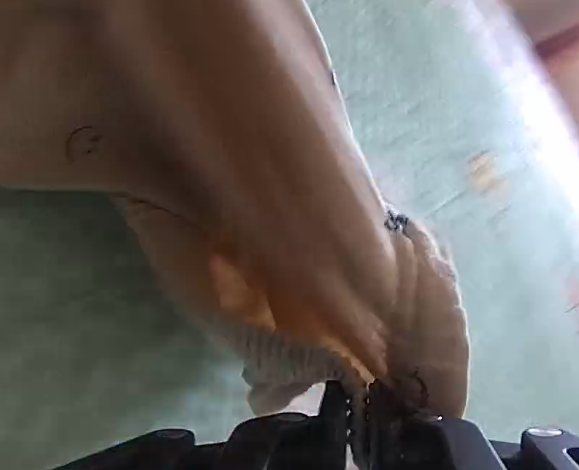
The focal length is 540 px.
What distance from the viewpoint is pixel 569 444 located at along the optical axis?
0.08 metres

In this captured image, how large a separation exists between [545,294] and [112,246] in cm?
53.2

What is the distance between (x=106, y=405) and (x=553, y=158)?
39.63 inches

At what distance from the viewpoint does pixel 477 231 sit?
54.2cm

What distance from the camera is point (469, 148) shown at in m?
0.65

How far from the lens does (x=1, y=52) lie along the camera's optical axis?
6.47 inches

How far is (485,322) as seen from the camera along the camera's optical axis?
18.17 inches

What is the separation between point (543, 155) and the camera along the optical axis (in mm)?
941

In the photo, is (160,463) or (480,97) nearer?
(160,463)

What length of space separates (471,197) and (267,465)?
0.54 m

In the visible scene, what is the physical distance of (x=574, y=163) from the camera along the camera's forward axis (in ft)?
3.76

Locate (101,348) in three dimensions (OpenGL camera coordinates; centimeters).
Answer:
(-8.1, -4.7, -21.9)

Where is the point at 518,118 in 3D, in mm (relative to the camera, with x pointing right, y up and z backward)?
(423, 223, -938)

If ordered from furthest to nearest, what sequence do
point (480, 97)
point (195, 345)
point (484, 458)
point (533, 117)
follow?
point (533, 117), point (480, 97), point (195, 345), point (484, 458)

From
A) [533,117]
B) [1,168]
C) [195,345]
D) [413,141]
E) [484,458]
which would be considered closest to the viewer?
[484,458]

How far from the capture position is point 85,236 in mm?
233

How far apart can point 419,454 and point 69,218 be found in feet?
0.63

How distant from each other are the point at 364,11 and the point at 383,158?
26.5 centimetres

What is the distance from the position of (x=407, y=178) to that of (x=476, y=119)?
1.043 feet

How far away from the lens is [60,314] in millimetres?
212

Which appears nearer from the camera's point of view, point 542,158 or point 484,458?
point 484,458

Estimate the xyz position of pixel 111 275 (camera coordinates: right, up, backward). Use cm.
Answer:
(-8.1, -1.7, -23.6)

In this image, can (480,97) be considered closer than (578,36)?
Yes
